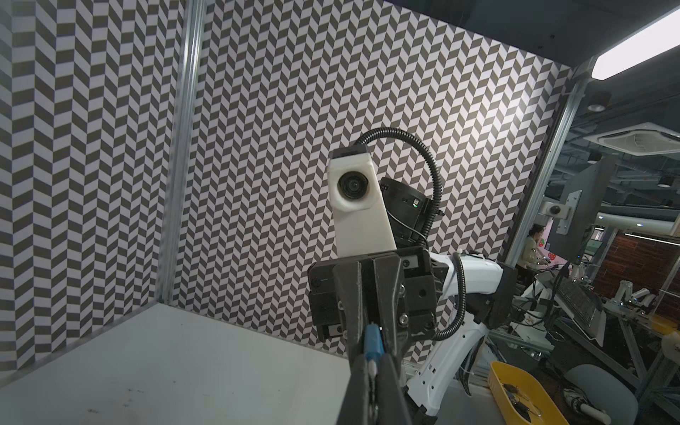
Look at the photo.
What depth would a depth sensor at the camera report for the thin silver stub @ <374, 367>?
Close to 8.6 cm.
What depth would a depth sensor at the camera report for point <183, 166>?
Close to 67.9 cm.
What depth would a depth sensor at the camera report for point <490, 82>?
Close to 64.0 cm.
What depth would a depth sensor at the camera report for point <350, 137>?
Close to 66.9 cm.
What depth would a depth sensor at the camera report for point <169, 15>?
Close to 56.4 cm.
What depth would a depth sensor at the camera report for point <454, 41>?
Close to 62.2 cm.
